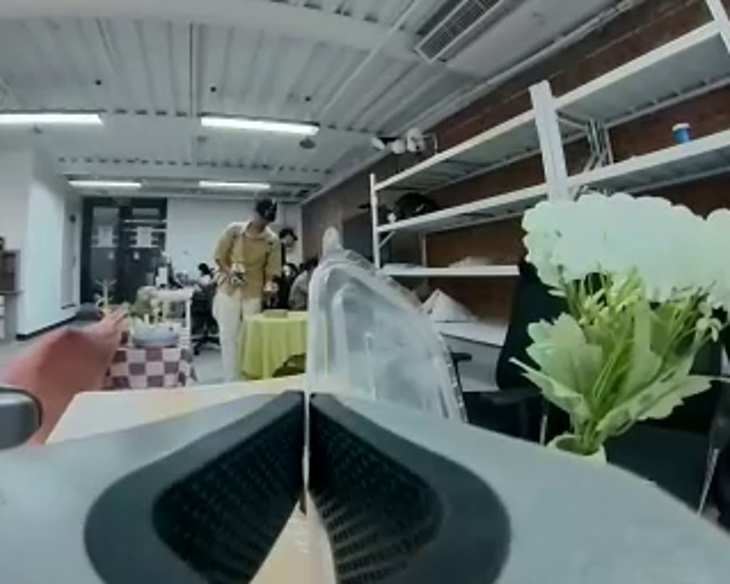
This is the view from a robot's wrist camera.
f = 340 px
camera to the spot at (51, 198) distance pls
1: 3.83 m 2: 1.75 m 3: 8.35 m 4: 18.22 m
1: 3.83 m

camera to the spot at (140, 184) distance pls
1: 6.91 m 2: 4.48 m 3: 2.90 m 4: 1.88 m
2: 4.48 m

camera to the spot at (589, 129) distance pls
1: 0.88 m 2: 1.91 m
2: 1.91 m

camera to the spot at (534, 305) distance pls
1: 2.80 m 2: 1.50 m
2: 1.50 m

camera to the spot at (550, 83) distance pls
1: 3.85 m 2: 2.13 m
2: 2.13 m

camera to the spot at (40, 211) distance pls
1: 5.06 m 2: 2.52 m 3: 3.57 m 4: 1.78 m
3: 3.57 m

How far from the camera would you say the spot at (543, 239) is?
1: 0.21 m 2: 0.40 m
1: 0.21 m

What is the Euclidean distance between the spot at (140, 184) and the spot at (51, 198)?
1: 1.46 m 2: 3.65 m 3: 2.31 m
1: 1.46 m

